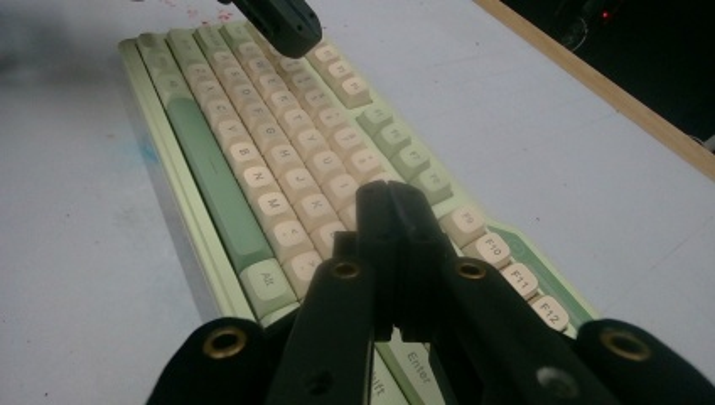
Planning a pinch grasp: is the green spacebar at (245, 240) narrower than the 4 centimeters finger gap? yes
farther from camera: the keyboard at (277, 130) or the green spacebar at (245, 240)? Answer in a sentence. The keyboard is further away.
